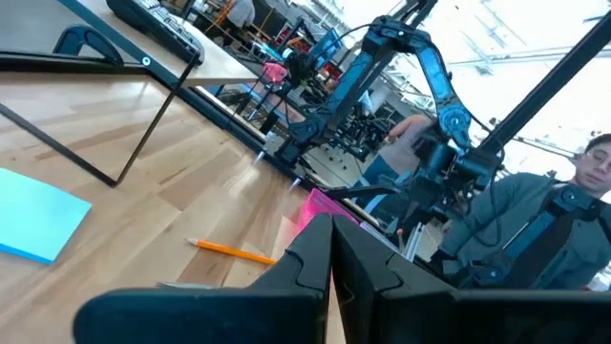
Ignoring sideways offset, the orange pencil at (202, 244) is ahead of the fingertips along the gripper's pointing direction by 22 centimetres.
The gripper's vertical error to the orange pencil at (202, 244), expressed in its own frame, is 15 centimetres down.
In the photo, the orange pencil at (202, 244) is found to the left of the gripper.
